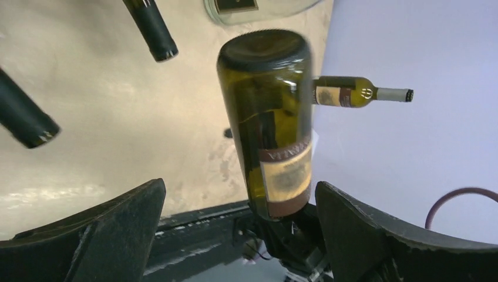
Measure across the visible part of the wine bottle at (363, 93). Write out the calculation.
Physical span: about 6.6 cm
Edges: (363, 77), (363, 106)
Span in the image = 106 - 77 = 29 px
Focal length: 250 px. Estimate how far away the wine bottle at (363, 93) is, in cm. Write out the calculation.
Depth = focal length * physical span / span in the image = 250 * 6.6 / 29 = 56.9 cm
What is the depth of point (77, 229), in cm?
7.5
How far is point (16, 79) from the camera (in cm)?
25.5
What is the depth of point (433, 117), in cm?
70.3
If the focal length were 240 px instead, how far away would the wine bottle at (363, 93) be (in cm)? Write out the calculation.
Depth = focal length * physical span / span in the image = 240 * 6.6 / 29 = 54.6 cm
